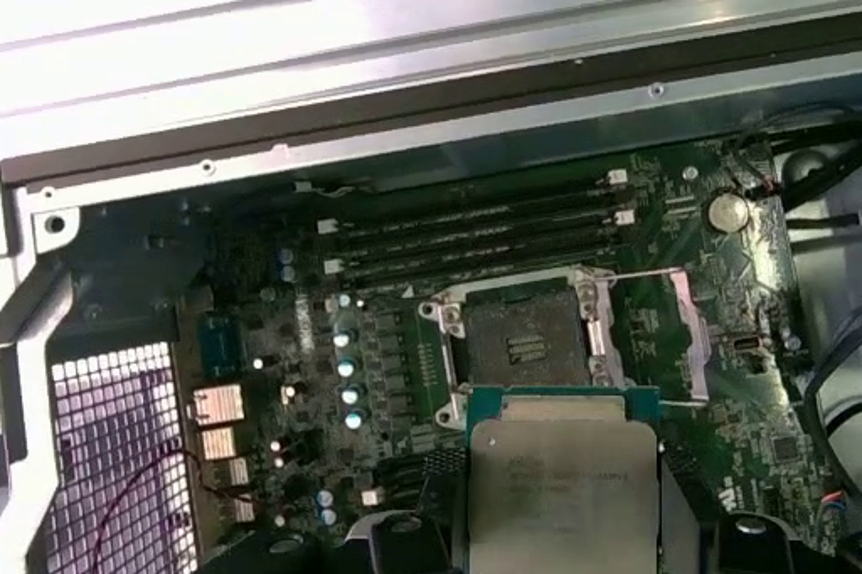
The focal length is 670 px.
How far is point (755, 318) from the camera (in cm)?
34.1
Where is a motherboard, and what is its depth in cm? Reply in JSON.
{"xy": [364, 307], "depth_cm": 34.5}
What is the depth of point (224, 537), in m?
0.319
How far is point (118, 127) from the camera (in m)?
0.379
